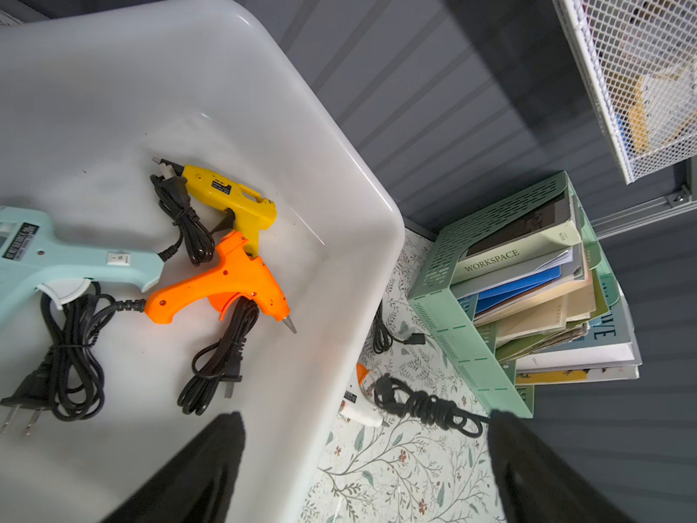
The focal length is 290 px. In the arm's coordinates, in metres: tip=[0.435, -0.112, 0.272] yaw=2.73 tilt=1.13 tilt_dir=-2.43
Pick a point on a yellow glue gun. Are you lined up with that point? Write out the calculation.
Yellow glue gun: at (229, 195)
Where the gripper would land if lowered straight down: (171, 427)
Error right in the picture ≈ -0.007 m, ignoring height (the point only appears right of the landing spot because of the viewpoint)
Error up in the picture ≈ 0.218 m
Picture right, in the arm's axes = (cos(yaw), sin(yaw)) = (cos(2.73), sin(2.73)) = (-0.916, 0.400)
Picture up, in the arm's axes = (-sin(yaw), cos(yaw)) = (-0.400, -0.916)
Move = error right * picture right + error up * picture up = -0.007 * (-0.916, 0.400) + 0.218 * (-0.400, -0.916) = (-0.081, -0.202) m
Goal = tip + move = (0.435, -0.112) + (-0.081, -0.202) = (0.354, -0.314) m
Length of the move = sqrt((-0.081)^2 + (-0.202)^2) = 0.218 m
Lined up (within 0.02 m)? 0.218 >= 0.02, so no
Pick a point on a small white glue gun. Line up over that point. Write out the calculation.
Small white glue gun: at (358, 405)
Where the gripper would land if lowered straight down: (171, 427)
Error right in the picture ≈ 0.207 m
Error up in the picture ≈ 0.023 m
Picture right, in the arm's axes = (cos(yaw), sin(yaw)) = (cos(2.73), sin(2.73)) = (-0.916, 0.400)
Picture up, in the arm's axes = (-sin(yaw), cos(yaw)) = (-0.400, -0.916)
Move = error right * picture right + error up * picture up = 0.207 * (-0.916, 0.400) + 0.023 * (-0.400, -0.916) = (-0.199, 0.062) m
Goal = tip + move = (0.435, -0.112) + (-0.199, 0.062) = (0.236, -0.050) m
Length of the move = sqrt((-0.199)^2 + 0.062^2) = 0.208 m
Lined up already (within 0.02 m)? 0.208 >= 0.02, so no
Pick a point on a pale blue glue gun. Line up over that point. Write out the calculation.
Pale blue glue gun: at (34, 267)
Where the gripper would land if lowered straight down: (171, 427)
Error right in the picture ≈ -0.122 m
Error up in the picture ≈ 0.096 m
Picture right, in the arm's axes = (cos(yaw), sin(yaw)) = (cos(2.73), sin(2.73)) = (-0.916, 0.400)
Picture up, in the arm's axes = (-sin(yaw), cos(yaw)) = (-0.400, -0.916)
Move = error right * picture right + error up * picture up = -0.122 * (-0.916, 0.400) + 0.096 * (-0.400, -0.916) = (0.073, -0.137) m
Goal = tip + move = (0.435, -0.112) + (0.073, -0.137) = (0.508, -0.249) m
Length of the move = sqrt(0.073^2 + (-0.137)^2) = 0.155 m
Lined up already (within 0.02 m)? 0.155 >= 0.02, so no
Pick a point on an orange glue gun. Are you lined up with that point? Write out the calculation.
Orange glue gun: at (223, 286)
Where the gripper would land if lowered straight down: (171, 427)
Error right in the picture ≈ 0.006 m
Error up in the picture ≈ 0.115 m
Picture right, in the arm's axes = (cos(yaw), sin(yaw)) = (cos(2.73), sin(2.73)) = (-0.916, 0.400)
Picture up, in the arm's axes = (-sin(yaw), cos(yaw)) = (-0.400, -0.916)
Move = error right * picture right + error up * picture up = 0.006 * (-0.916, 0.400) + 0.115 * (-0.400, -0.916) = (-0.051, -0.103) m
Goal = tip + move = (0.435, -0.112) + (-0.051, -0.103) = (0.384, -0.215) m
Length of the move = sqrt((-0.051)^2 + (-0.103)^2) = 0.115 m
Lined up (within 0.02 m)? 0.115 >= 0.02, so no
